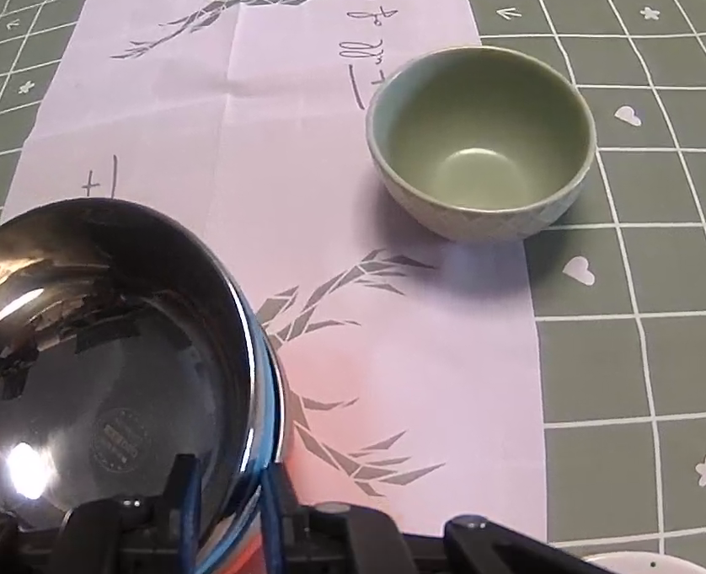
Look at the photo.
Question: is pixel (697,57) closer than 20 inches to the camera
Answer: Yes

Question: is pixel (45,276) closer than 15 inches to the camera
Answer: Yes

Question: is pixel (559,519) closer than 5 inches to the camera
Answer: No

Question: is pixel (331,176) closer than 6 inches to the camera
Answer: No

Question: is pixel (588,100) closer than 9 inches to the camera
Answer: No

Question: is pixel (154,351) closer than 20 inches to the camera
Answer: Yes

